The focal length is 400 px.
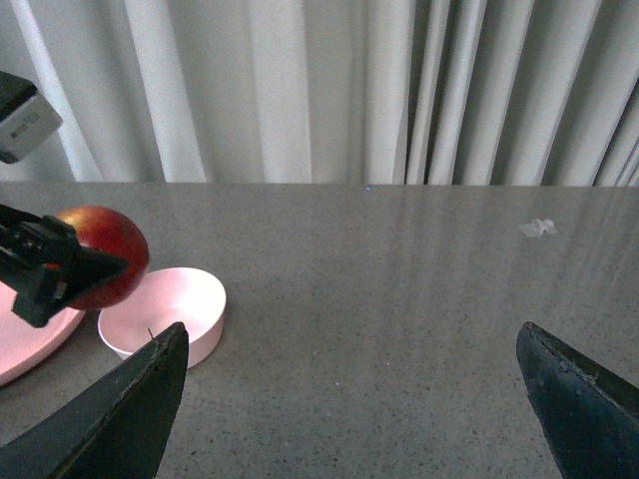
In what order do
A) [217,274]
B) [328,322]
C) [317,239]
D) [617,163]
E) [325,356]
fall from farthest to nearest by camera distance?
[617,163]
[317,239]
[217,274]
[328,322]
[325,356]

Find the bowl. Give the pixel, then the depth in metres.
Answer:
[176, 310], 0.435 metres

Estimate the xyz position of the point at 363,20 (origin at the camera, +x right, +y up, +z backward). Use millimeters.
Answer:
(65, 333, -586)

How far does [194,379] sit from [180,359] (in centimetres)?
30.1

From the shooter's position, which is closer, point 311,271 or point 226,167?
point 311,271

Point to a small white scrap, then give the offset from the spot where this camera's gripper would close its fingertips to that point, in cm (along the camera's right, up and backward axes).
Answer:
[537,229], offset (31.9, 4.6, -49.3)

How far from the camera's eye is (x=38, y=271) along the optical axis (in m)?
0.239

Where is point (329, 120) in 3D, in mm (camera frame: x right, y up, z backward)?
(17, 206, -660)

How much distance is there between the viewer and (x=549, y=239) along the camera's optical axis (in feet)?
1.868

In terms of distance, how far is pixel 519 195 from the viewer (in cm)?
69.6

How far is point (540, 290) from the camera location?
0.472 metres

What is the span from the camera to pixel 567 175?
0.699 meters

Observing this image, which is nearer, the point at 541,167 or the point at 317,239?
the point at 317,239

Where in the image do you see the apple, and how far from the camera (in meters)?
(124,239), 0.309 meters

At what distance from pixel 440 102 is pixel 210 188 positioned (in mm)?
425

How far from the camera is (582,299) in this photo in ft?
1.503

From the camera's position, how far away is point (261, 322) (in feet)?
1.406

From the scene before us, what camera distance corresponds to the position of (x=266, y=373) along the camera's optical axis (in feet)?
1.222

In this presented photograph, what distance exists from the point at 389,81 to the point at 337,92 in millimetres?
85

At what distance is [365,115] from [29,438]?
2.194 ft
